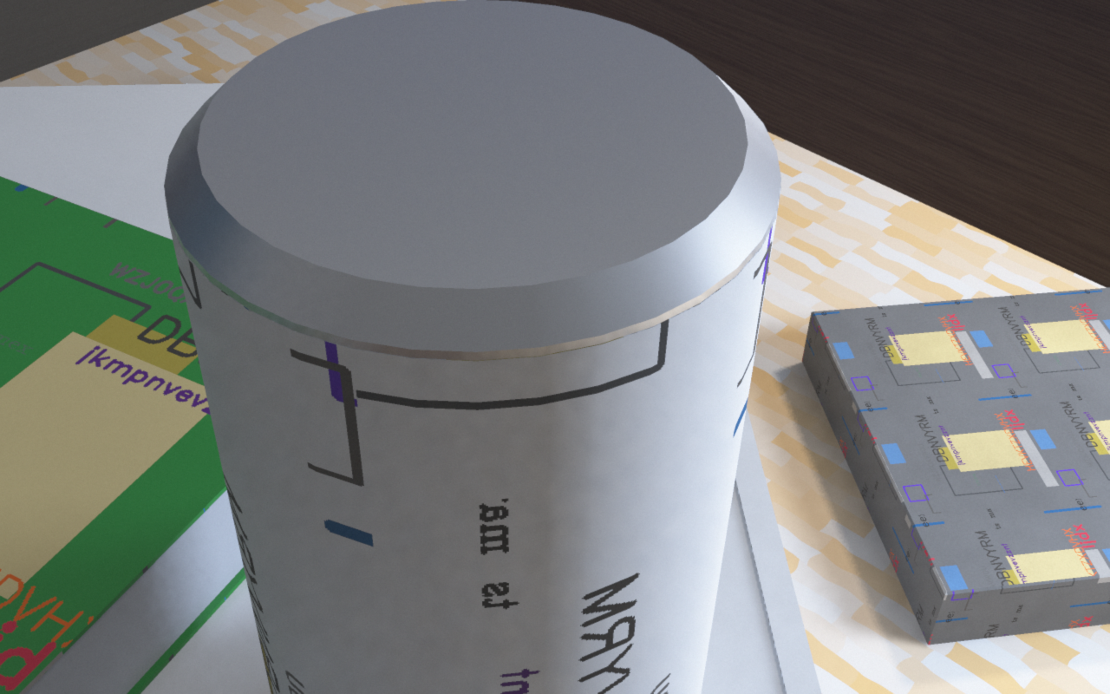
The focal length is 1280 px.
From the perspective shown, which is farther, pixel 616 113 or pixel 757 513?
pixel 757 513

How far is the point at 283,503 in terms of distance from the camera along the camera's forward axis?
0.137 metres

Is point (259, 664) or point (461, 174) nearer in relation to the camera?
point (461, 174)

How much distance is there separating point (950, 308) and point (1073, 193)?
6.102 feet

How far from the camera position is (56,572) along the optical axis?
0.694 feet

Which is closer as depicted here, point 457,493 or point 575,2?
point 457,493

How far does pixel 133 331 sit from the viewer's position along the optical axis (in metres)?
0.258

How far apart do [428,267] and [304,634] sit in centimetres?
5.7

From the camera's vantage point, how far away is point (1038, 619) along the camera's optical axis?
1.644ft

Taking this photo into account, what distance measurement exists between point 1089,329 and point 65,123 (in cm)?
45.9

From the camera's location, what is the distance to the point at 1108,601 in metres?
0.500

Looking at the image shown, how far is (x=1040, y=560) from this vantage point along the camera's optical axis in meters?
0.494

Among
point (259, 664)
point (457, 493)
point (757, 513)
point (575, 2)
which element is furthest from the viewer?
point (575, 2)

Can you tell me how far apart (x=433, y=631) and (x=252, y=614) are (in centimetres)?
10.6

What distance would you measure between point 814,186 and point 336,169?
25.41 inches

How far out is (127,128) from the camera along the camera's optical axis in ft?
1.198

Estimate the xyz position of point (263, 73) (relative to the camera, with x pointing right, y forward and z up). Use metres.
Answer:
(-0.033, 0.144, 0.031)

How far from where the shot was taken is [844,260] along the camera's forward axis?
2.272ft

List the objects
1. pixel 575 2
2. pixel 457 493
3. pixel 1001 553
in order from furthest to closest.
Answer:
1. pixel 575 2
2. pixel 1001 553
3. pixel 457 493

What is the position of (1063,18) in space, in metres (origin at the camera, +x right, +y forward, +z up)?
(1.119, 2.822, 0.722)

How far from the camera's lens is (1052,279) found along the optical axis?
0.683m

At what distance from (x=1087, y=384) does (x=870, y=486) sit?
113 mm

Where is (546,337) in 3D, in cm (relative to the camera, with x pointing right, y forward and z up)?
(-0.1, 11.5, 0.1)
